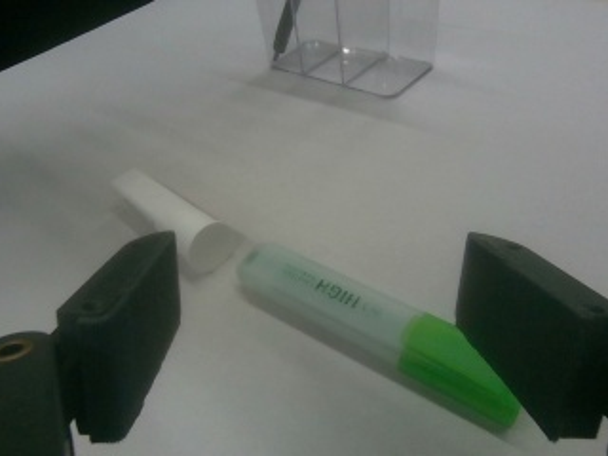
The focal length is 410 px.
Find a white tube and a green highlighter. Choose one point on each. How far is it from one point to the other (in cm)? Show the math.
White tube: at (170, 217), depth: about 21.0 cm
Green highlighter: at (354, 314), depth: about 16.2 cm
Offset in the image plane: about 9.4 cm
Depth offset = 21.0 - 16.2 = 4.8 cm
Straight-line distance = sqrt(offset in the image plane^2 + depth offset^2) = sqrt(9.4^2 + 4.8^2) = 10.6 cm
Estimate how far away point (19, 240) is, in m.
0.254
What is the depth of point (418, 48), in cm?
28.7
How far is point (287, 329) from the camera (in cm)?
17.9
